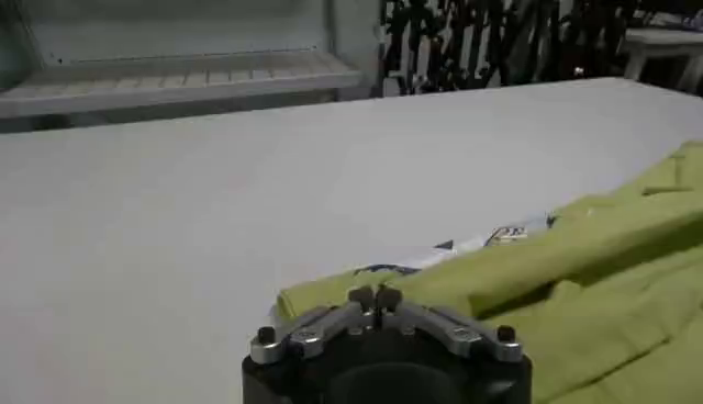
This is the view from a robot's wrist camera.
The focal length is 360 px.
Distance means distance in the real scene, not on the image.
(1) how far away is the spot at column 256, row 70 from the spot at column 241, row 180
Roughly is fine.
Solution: 791 mm
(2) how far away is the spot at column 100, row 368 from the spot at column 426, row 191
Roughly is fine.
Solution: 285 mm
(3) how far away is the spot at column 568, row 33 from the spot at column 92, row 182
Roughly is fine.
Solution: 1533 mm
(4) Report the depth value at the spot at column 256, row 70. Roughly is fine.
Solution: 1054 mm
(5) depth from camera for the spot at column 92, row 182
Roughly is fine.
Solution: 370 mm
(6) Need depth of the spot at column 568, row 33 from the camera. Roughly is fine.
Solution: 1307 mm
